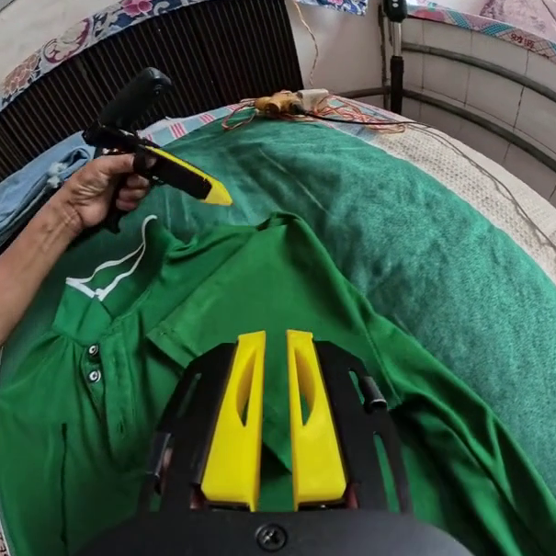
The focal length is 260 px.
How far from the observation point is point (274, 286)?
0.814ft

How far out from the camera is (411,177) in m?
0.323

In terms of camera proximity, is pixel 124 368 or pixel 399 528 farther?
pixel 124 368

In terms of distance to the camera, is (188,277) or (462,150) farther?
(462,150)

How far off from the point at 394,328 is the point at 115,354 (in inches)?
10.38

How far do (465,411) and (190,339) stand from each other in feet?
0.787

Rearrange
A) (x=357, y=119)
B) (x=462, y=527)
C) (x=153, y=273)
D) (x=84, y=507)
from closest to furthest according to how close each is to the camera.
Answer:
(x=462, y=527) → (x=84, y=507) → (x=153, y=273) → (x=357, y=119)

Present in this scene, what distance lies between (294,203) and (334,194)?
0.180ft

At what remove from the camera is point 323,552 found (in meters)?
0.030

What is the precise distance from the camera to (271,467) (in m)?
0.149

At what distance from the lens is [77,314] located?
288 millimetres

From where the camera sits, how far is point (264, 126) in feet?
1.790

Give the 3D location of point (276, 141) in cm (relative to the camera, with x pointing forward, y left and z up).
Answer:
(47.1, 0.4, 26.2)

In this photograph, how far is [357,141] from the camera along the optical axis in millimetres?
427

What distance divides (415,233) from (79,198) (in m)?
0.368

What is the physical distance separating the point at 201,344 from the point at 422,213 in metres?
0.279

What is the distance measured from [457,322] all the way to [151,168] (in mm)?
321

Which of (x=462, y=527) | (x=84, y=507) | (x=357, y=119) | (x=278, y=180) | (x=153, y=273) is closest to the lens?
(x=462, y=527)

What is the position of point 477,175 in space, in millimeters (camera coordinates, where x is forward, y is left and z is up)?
(346, -325, 189)

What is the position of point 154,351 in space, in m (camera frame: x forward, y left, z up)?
(0.223, 0.119, -0.066)

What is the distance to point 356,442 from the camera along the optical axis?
0.199ft

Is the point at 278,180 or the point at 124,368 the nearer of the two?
the point at 124,368

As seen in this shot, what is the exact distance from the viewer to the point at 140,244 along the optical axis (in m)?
0.378
